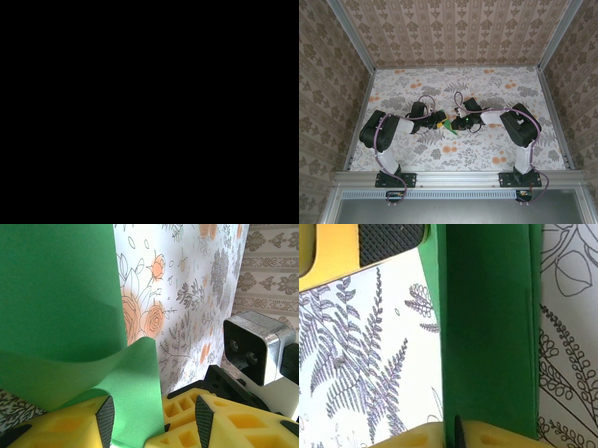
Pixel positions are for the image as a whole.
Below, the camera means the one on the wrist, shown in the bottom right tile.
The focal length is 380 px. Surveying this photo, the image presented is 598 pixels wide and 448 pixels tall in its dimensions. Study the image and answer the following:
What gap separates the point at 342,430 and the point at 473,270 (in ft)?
0.43

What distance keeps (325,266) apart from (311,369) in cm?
11.1

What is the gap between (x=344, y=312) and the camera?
0.537 ft

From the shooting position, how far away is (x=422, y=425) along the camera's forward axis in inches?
3.48

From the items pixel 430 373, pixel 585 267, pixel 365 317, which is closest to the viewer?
pixel 585 267

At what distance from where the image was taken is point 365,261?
0.349 feet

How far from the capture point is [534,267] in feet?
0.28

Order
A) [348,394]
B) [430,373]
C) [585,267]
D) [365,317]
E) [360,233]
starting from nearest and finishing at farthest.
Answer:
[585,267], [360,233], [430,373], [365,317], [348,394]

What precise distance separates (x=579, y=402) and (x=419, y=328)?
5.8 centimetres

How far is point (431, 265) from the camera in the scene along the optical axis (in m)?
0.11

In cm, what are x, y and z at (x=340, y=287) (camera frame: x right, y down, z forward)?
(-4.7, -2.1, 16.2)

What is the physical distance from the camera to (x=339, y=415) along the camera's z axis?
0.624 feet

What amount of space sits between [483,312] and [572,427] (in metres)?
0.03

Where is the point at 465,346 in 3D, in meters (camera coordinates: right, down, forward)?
(0.004, 0.002, 0.096)

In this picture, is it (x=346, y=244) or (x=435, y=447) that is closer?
(x=435, y=447)

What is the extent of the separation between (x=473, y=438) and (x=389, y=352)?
0.07 m

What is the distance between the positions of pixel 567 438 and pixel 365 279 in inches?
3.69

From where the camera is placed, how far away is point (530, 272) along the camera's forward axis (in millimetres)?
84

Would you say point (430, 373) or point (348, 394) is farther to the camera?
point (348, 394)

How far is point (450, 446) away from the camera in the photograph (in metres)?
0.09

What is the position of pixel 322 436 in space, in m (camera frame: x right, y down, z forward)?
(-0.070, 0.055, 0.216)

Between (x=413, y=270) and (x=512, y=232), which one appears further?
(x=413, y=270)

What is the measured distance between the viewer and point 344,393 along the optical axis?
0.594 ft
